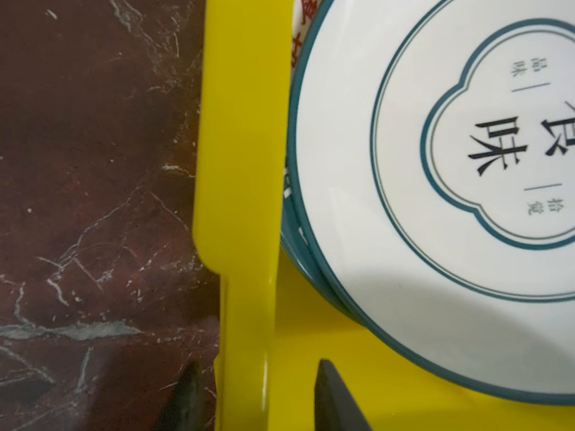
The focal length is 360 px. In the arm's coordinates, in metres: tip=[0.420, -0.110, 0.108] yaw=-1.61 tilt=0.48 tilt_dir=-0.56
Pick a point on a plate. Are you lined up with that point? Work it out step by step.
Plate: at (532, 152)
Spot straight below the gripper: (256, 380)
Offset right in the image ~ 0.133 m
Offset up in the image ~ 0.055 m
Image right, in the arm's axes = (cos(yaw), sin(yaw)) = (cos(-1.61), sin(-1.61)) = (-0.039, -0.999)
Image up, in the arm's axes = (-sin(yaw), cos(yaw)) = (0.999, -0.039)
Move = offset right * image right + offset up * image up = 0.133 * (-0.039, -0.999) + 0.055 * (0.999, -0.039) = (0.050, -0.135) m
Target = tip + move = (0.420, -0.110) + (0.050, -0.135) = (0.470, -0.245) m
Distance to move = sqrt(0.050**2 + (-0.135)**2) = 0.144 m
Lined up (within 0.02 m)? 0.144 >= 0.02, so no
